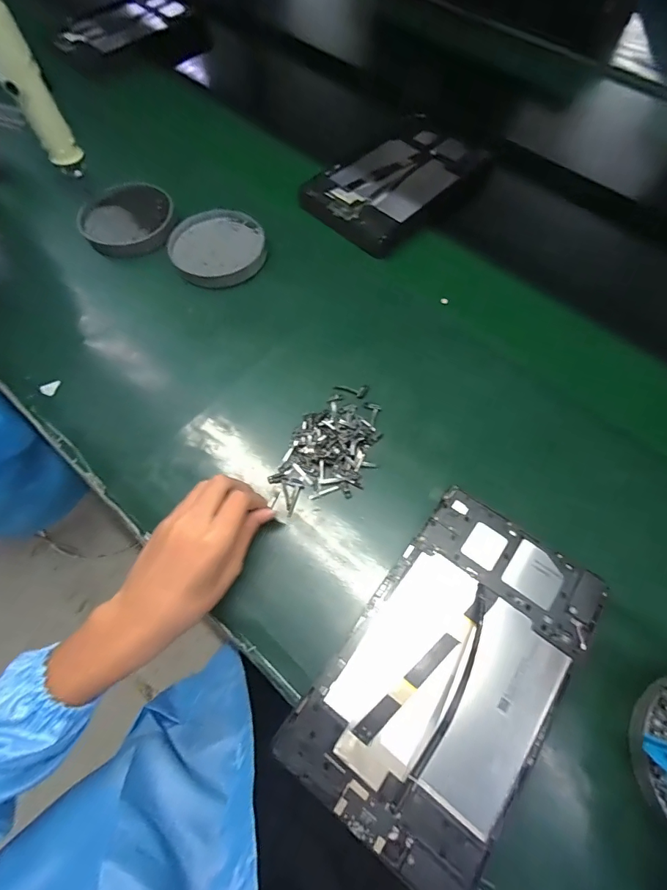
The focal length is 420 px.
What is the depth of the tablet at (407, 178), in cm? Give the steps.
Endpoints: (298, 198), (492, 161)
Actual size: about 27.1 cm
Size in pixels = sqrt((492 - 298)^2 + (198 - 161)^2) = 197 px
Distance = focal length * actual size / size in pixels = 420 * 27.1 / 197 = 57.8 cm
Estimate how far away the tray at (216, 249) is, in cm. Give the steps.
Endpoints: (166, 250), (267, 250)
Actual size: about 12.5 cm
Size in pixels = 267 - 166 = 101 px
Distance = focal length * actual size / size in pixels = 420 * 12.5 / 101 = 52.0 cm
